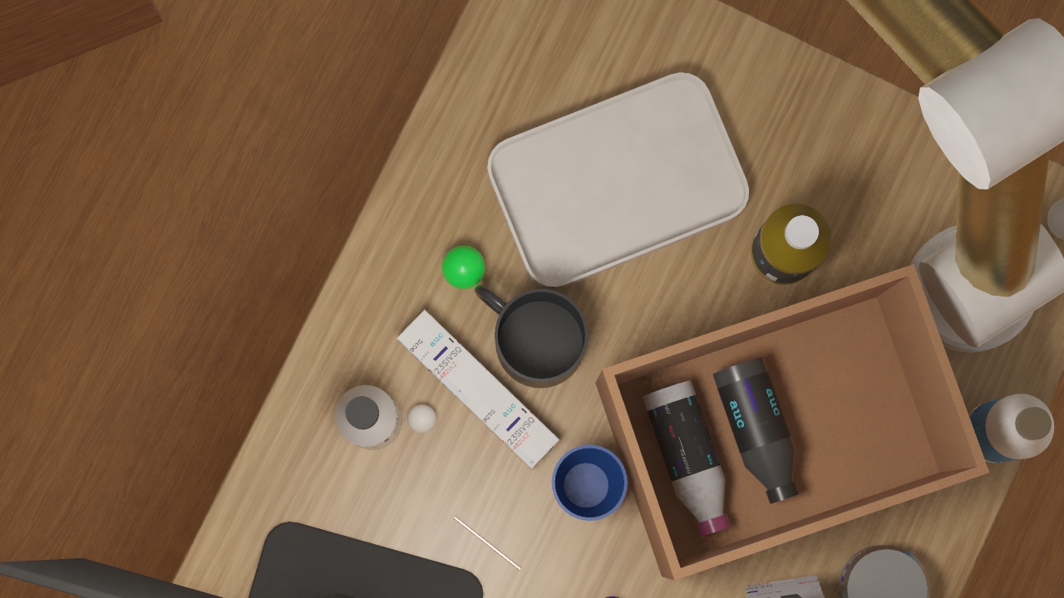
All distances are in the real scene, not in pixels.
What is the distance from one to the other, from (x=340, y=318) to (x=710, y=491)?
0.402 meters

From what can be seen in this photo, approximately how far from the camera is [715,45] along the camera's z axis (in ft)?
6.755

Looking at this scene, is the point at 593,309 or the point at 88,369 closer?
the point at 593,309

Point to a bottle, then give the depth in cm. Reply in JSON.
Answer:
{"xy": [759, 426], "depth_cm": 196.0}

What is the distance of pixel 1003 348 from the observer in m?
2.025

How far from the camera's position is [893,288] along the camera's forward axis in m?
1.941

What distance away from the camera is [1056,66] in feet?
5.136

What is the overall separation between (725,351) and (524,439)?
8.69 inches

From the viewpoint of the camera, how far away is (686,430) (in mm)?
1962

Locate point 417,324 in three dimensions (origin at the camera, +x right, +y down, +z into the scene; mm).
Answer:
(-111, 25, 1984)

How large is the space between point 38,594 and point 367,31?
85.6 cm

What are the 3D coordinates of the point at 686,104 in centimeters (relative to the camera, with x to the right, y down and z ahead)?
(15.4, -19.5, 204.9)

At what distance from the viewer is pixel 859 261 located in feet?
6.675

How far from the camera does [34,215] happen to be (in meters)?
2.706

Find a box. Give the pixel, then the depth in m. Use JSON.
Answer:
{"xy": [478, 389], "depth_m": 1.977}

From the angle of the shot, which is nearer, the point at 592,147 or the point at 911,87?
the point at 592,147

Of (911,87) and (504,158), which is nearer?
(504,158)

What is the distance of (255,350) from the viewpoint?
2.687 metres

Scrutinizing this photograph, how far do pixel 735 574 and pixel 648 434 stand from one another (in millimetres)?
160
